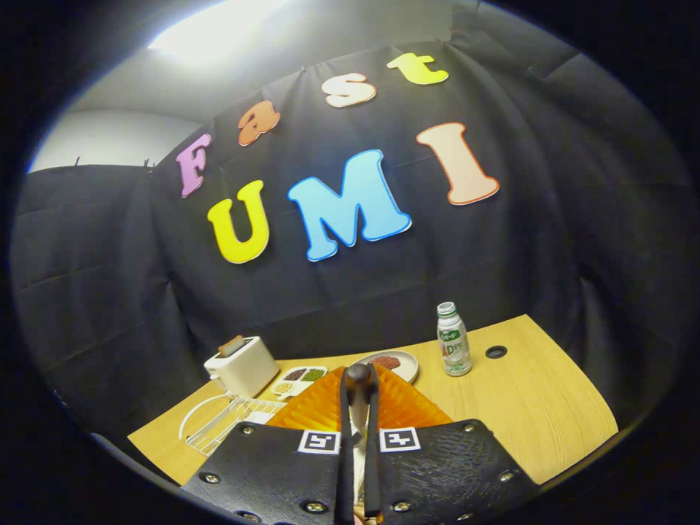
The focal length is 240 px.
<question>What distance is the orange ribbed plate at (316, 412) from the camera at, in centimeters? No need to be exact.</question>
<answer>8 centimeters.</answer>
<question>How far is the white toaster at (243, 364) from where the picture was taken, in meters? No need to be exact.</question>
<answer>0.59 meters.</answer>
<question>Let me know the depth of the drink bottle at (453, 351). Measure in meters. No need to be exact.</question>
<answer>0.41 meters.</answer>
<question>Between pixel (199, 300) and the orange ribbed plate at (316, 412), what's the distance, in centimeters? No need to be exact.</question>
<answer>111 centimeters.</answer>
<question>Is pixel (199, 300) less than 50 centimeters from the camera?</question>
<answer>No.</answer>
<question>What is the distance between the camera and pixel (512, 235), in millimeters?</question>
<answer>573 millimeters.</answer>
